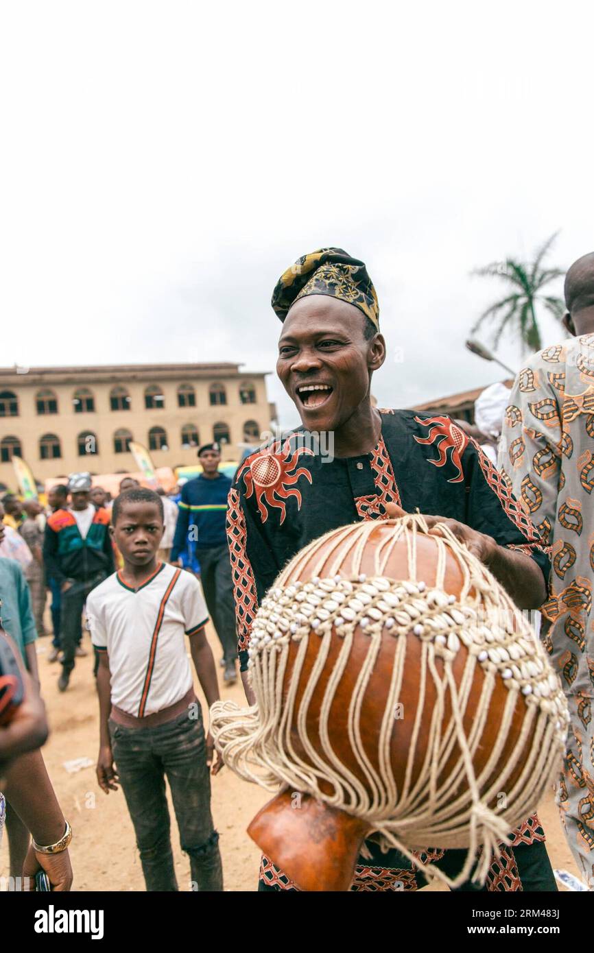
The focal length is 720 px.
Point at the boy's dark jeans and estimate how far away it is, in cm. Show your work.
Pixel: (186, 796)
Edges: (153, 729), (193, 889)
Size in pixels = √((193 - 153)² + (889 - 729)²) = 165 px
Actual size ≈ 43.7 cm
Depth = focal length × actual size / size in pixels = 720 × 43.7 / 165 = 190.7 cm
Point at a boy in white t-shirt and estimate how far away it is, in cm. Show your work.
Pixel: (156, 696)
Edges: (132, 491), (175, 888)
Size in pixels = √((175 - 132)² + (888 - 491)²) = 399 px
Actual size ≈ 110.2 cm
Depth = focal length × actual size / size in pixels = 720 × 110.2 / 399 = 198.9 cm
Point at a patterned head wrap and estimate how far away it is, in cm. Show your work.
Pixel: (327, 282)
Edges: (278, 279), (373, 286)
Size in pixels = √((373 - 278)² + (286 - 279)²) = 95 px
Actual size ≈ 16.6 cm
Depth = focal length × actual size / size in pixels = 720 × 16.6 / 95 = 125.8 cm
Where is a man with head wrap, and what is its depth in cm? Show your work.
Pixel: (370, 491)
Edges: (303, 257), (489, 886)
Size in pixels = √((489 - 303)² + (886 - 257)²) = 656 px
Actual size ≈ 115.0 cm
Depth = focal length × actual size / size in pixels = 720 × 115.0 / 656 = 126.2 cm
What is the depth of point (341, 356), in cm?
117.1
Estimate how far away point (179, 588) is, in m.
2.100
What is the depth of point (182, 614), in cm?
209.7
